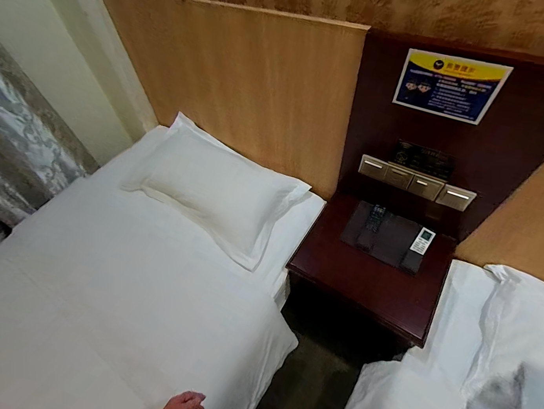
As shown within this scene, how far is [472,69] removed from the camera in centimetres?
61.3

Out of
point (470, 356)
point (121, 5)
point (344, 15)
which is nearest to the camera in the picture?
point (344, 15)

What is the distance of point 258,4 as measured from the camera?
792mm

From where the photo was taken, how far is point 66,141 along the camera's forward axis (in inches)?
48.34

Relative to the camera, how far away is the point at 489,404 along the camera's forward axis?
0.336m

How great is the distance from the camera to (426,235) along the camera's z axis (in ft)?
3.235

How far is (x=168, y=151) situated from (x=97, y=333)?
0.805 metres

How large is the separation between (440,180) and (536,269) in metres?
0.488

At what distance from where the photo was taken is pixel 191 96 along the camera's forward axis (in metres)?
1.319

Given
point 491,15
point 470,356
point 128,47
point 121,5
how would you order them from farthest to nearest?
point 128,47 → point 121,5 → point 470,356 → point 491,15

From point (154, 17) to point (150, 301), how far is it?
3.520ft

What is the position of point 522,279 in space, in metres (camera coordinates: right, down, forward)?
(0.843, 0.250, 0.931)

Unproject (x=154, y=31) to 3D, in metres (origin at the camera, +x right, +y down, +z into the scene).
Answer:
(-0.467, -0.689, 1.102)

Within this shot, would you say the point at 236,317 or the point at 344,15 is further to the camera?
the point at 236,317

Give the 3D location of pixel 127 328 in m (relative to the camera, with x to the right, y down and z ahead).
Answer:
(-0.550, 0.471, 1.055)

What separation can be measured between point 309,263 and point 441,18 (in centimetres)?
91.6

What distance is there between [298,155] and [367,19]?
22.15 inches

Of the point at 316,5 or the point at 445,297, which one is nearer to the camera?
the point at 316,5

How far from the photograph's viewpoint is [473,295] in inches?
38.38

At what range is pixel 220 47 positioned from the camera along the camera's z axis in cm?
106.0

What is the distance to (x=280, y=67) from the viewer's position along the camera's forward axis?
902 millimetres

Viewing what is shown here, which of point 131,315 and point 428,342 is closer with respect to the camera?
point 428,342

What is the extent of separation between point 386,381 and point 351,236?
1.555ft
